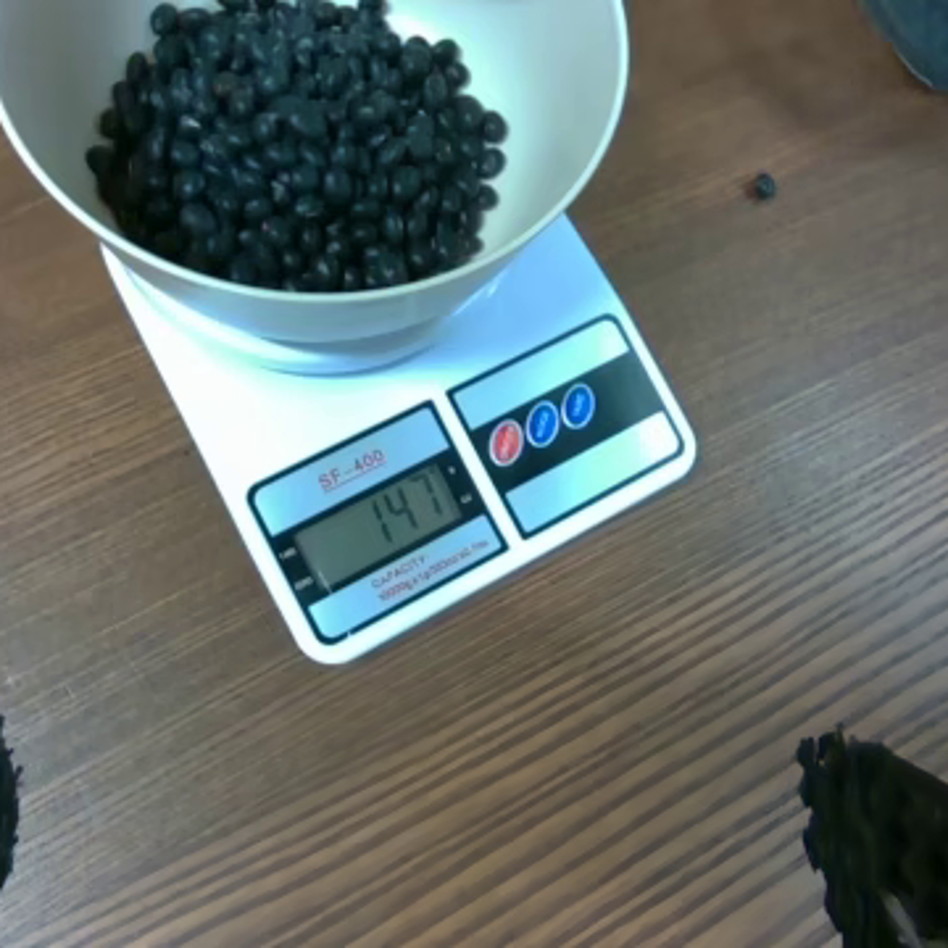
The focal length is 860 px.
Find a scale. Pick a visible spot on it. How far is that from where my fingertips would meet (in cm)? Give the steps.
Where the fingertips would meet: at (424, 778), depth ≈ 9.5 cm
Scale: at (420, 451), depth ≈ 27.9 cm
Ahead = object depth - fingertip depth = 27.9 - 9.5 = 18.4 cm
Right of the fingertips ≈ -0.3 cm
Down from the fingertips ≈ -4.2 cm
Straight-line distance = sqrt(ahead^2 + right^2 + down^2) = sqrt(18.4^2 + (-0.3)^2 + (-4.2)^2) = 18.9 cm
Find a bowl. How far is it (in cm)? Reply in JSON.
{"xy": [543, 43], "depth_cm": 26.5}
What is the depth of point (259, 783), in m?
0.266
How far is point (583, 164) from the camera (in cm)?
22.1
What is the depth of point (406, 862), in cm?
26.6
